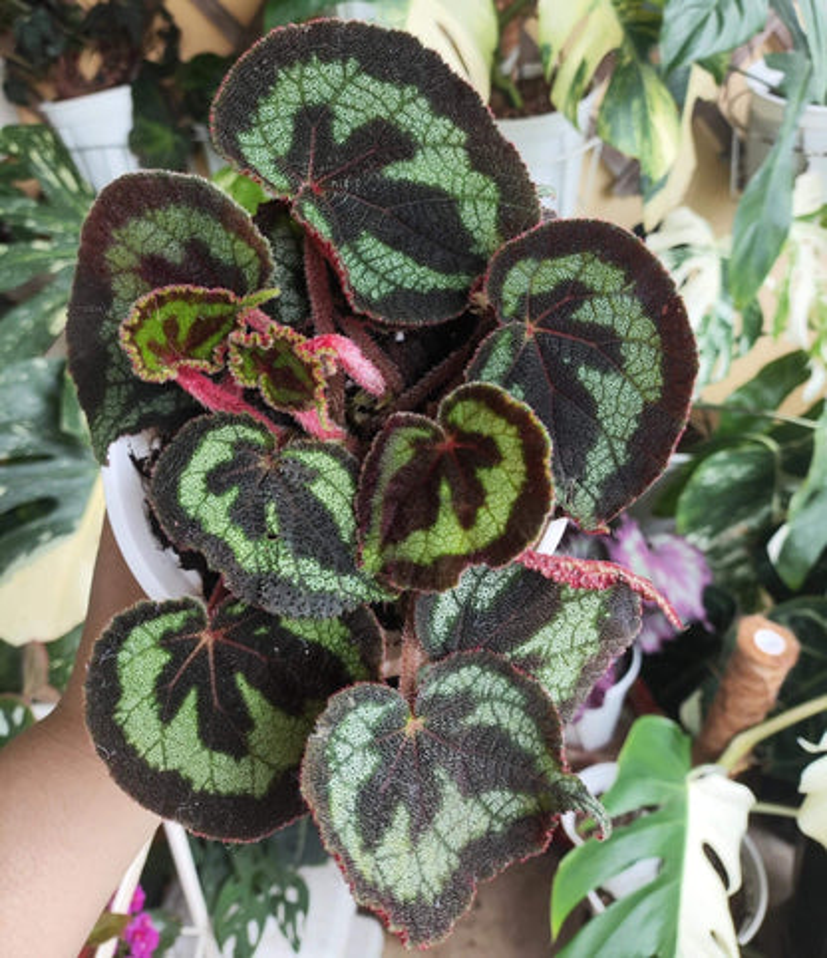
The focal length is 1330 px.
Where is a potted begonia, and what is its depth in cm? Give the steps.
Location: (370, 466)
Opposite edges: (354, 28), (410, 943)
Size in the image = sqrt((410 - 354)^2 + (943 - 28)^2) = 917 px
True size: about 30.5 cm
Depth = focal length * true size / size in the image = 1330 * 30.5 / 917 = 44.2 cm
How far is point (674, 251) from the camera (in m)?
0.91
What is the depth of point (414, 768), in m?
0.44
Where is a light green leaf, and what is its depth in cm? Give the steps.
Location: (768, 195)
Opposite edges: (740, 307), (804, 58)
Size in the image = sqrt((804 - 740)^2 + (307 - 58)^2) = 257 px
True size: about 14.8 cm
Depth = focal length * true size / size in the image = 1330 * 14.8 / 257 = 76.6 cm
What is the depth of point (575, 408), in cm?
44.2
